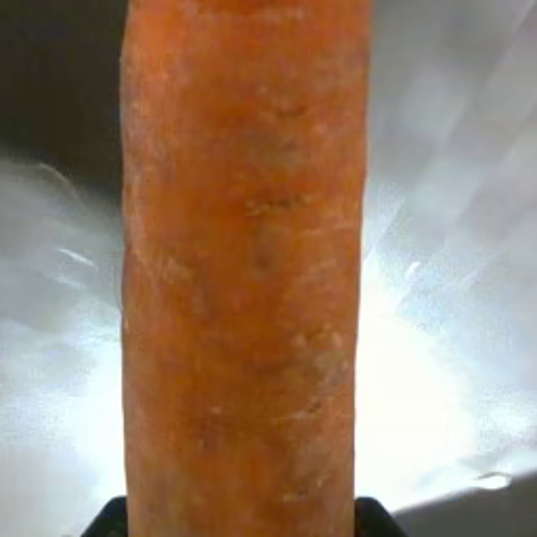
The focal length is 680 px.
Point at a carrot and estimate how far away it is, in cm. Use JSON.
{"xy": [246, 47], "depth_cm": 6.7}
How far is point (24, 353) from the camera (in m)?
0.147
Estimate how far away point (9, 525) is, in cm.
16.5
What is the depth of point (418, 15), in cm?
12.8
